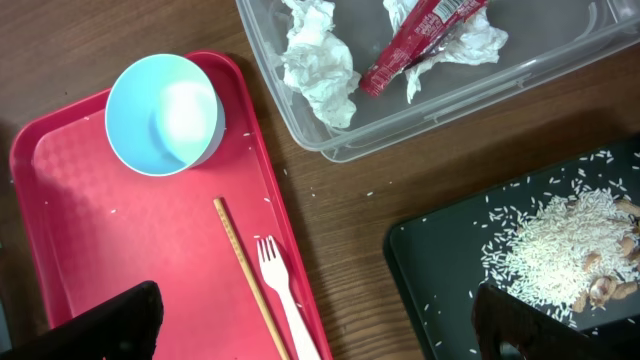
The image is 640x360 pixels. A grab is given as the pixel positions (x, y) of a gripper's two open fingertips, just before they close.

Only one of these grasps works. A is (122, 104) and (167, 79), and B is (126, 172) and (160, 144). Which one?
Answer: B

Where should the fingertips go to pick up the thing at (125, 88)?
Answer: [[157, 185], [170, 151]]

